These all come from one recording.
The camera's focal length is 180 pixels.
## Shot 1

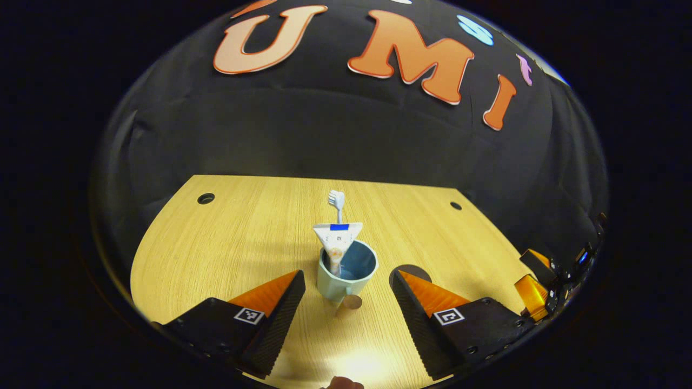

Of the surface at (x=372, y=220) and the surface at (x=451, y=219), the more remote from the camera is the surface at (x=451, y=219).
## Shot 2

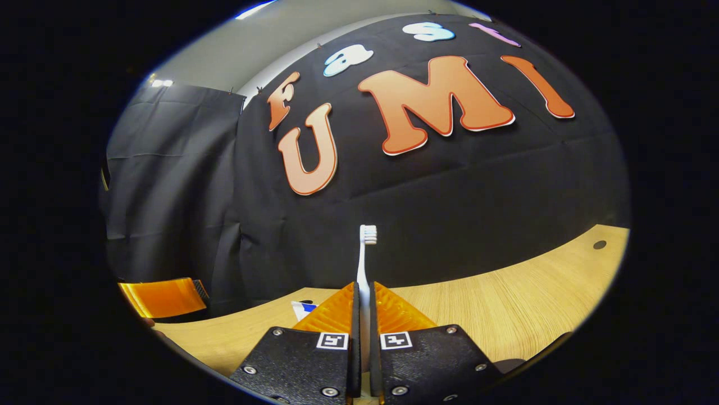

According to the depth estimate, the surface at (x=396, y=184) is 44.2 cm from the camera.
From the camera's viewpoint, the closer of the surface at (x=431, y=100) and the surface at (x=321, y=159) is the surface at (x=431, y=100).
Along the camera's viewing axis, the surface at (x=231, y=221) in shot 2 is 67.2 cm out.
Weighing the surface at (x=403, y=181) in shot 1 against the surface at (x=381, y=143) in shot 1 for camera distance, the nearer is the surface at (x=381, y=143) in shot 1.
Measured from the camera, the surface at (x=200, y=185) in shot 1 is 44.3 cm away.
